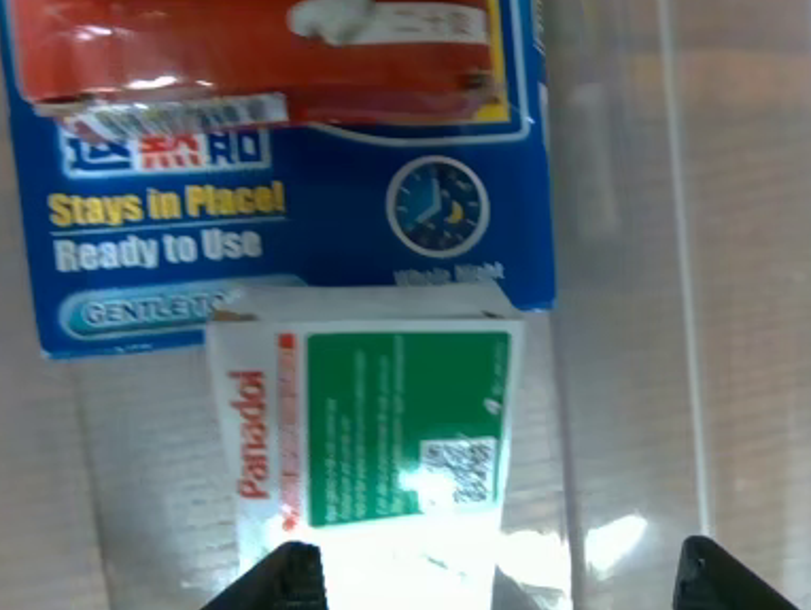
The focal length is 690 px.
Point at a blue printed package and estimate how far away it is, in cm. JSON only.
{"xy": [173, 219], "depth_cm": 12.7}
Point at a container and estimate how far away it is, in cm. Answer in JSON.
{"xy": [18, 517], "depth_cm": 15.7}
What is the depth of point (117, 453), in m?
0.160
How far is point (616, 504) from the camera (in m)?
0.187
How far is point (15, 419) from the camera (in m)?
0.156
